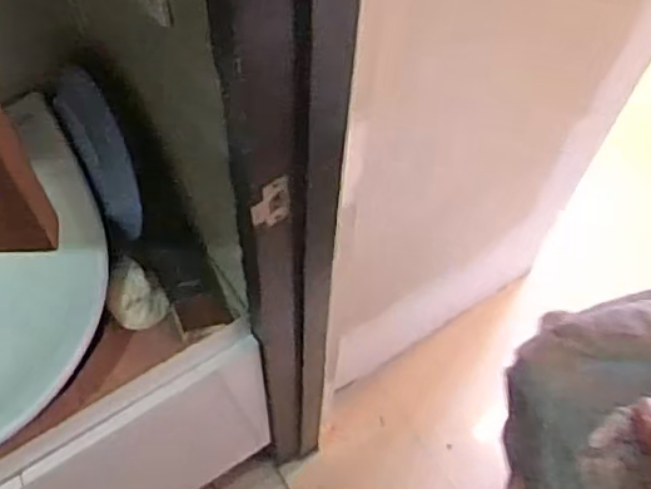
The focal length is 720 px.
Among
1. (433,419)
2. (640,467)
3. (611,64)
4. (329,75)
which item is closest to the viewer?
(640,467)

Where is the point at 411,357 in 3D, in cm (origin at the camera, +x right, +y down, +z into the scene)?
(15.6, 21.0, 138.8)

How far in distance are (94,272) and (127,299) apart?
4.8 centimetres

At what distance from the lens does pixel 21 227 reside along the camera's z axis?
1.433 ft

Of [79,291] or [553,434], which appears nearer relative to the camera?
[553,434]

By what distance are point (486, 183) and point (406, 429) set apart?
51.2 cm

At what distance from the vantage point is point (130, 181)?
0.81 meters

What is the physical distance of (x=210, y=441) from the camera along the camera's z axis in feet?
4.73

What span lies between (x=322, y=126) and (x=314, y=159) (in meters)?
0.04

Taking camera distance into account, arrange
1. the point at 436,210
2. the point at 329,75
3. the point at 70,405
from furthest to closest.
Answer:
1. the point at 436,210
2. the point at 70,405
3. the point at 329,75

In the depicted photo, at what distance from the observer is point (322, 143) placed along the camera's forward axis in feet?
1.87

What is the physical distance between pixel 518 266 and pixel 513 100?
1.406 feet

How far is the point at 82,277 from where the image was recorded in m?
0.81

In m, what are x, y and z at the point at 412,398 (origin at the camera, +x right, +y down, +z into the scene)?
(0.158, 0.284, 1.389)

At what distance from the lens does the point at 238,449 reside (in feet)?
4.78

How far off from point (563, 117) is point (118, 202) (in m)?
0.65

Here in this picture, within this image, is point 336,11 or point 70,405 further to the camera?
point 70,405

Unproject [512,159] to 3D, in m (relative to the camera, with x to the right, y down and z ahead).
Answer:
(0.278, -0.129, 1.121)

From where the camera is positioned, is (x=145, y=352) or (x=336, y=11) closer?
(x=336, y=11)

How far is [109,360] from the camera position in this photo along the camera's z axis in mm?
813

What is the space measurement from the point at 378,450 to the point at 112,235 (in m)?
0.76

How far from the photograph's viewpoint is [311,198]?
0.62 metres

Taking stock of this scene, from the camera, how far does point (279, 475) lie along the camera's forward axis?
135.7 cm
